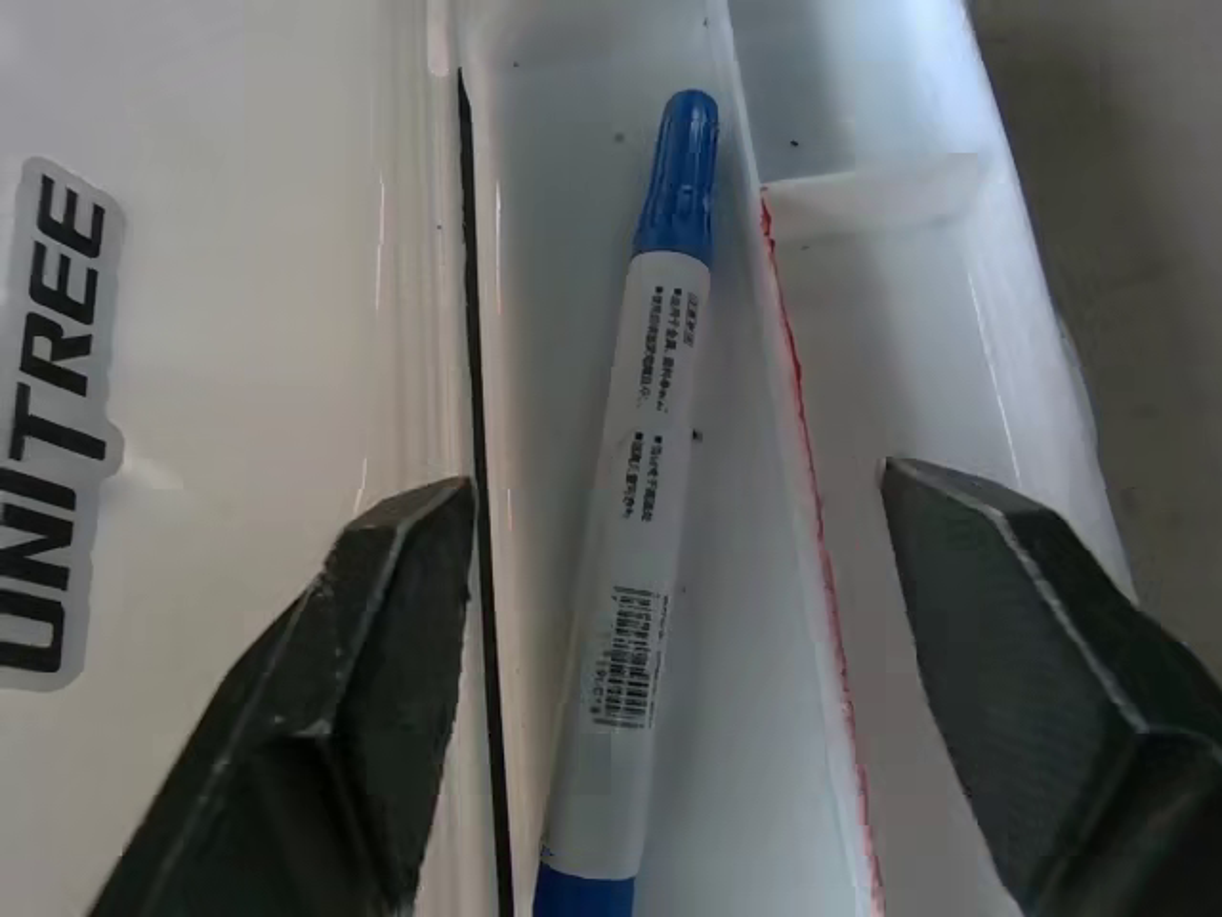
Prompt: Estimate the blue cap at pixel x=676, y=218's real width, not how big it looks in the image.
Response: About 11 mm

